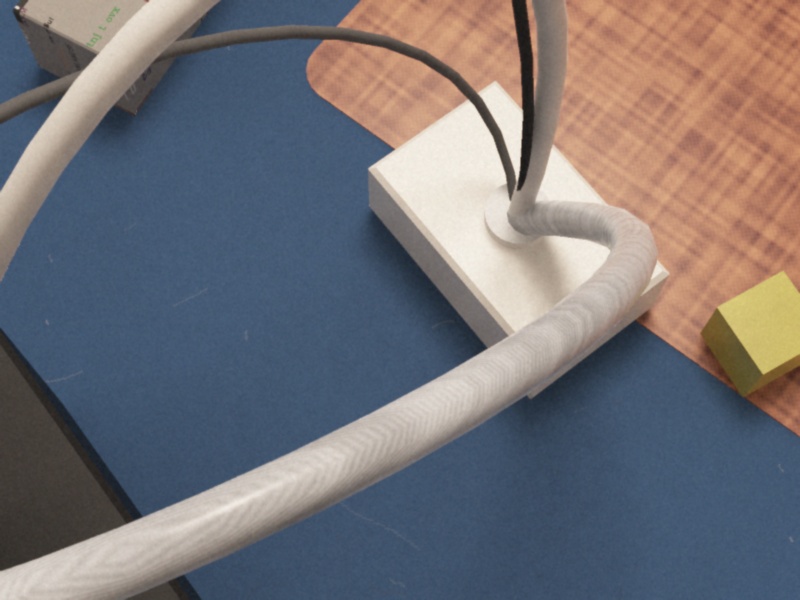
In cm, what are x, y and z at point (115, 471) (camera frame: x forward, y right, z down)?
(46.2, -9.7, 5.9)

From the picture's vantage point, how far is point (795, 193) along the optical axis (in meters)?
0.500

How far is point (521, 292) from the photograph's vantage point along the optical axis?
1.469 ft

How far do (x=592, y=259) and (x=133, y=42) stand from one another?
0.249 meters

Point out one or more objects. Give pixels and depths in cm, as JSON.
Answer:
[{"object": "block", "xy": [757, 333], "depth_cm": 45.2}]

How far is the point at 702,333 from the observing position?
47.8 cm

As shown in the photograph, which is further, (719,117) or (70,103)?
(719,117)

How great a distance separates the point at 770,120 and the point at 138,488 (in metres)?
0.269

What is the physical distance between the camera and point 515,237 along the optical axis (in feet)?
1.474

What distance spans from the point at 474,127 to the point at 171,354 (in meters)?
0.133

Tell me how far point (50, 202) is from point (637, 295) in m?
0.264

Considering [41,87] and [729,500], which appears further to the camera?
[729,500]

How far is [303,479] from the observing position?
0.235 m

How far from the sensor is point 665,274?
45.2 cm

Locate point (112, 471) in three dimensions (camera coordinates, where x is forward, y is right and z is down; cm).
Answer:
(46.2, -9.8, 5.9)

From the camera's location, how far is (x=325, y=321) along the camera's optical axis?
482mm

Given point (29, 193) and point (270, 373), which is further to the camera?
point (270, 373)

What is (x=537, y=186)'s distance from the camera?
1.390ft
